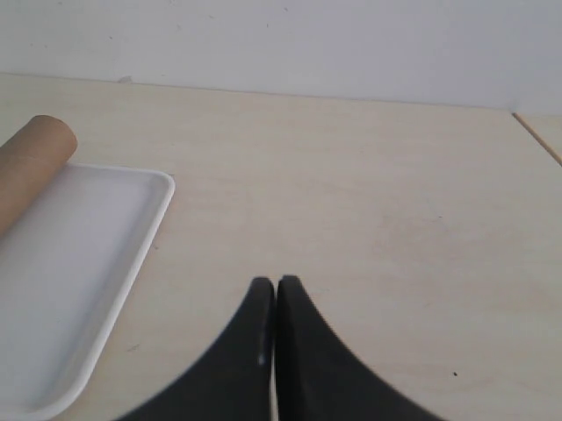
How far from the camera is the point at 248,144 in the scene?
1.762 ft

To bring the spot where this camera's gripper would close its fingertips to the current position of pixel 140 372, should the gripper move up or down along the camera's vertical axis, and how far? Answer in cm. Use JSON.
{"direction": "down", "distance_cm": 8.5}

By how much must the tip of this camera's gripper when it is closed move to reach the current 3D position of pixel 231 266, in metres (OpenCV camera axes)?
(-0.040, 0.031, 0.245)

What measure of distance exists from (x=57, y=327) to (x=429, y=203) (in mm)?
362

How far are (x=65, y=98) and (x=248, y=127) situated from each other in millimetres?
260

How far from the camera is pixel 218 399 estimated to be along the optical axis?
6.3 centimetres

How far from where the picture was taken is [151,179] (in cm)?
45.0

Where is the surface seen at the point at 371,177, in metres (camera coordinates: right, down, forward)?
(0.105, -0.017, 0.494)

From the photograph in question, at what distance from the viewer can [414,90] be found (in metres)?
0.66

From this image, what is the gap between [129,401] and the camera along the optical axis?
26.8 centimetres

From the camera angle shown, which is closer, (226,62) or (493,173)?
(493,173)

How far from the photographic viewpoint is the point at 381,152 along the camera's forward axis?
0.55m

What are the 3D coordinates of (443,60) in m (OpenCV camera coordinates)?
(0.234, -0.189, 0.625)

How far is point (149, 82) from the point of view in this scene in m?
0.66

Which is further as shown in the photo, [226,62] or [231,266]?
[226,62]

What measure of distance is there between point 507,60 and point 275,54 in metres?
0.33

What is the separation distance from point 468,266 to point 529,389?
116 millimetres

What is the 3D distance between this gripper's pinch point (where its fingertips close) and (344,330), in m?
0.22

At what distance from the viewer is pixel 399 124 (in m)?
0.61

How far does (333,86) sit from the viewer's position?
655mm

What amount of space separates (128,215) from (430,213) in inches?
11.79

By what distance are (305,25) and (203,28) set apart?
5.55 inches

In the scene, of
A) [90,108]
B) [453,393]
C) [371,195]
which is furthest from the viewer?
[90,108]

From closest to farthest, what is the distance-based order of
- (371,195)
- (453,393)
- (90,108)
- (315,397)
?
(315,397) < (453,393) < (371,195) < (90,108)

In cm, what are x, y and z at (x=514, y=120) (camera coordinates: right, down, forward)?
(35.0, -10.7, 65.3)

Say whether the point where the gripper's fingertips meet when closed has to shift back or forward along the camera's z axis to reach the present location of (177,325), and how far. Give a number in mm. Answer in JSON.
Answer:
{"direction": "forward", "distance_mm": 194}

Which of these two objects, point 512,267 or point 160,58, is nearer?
point 512,267
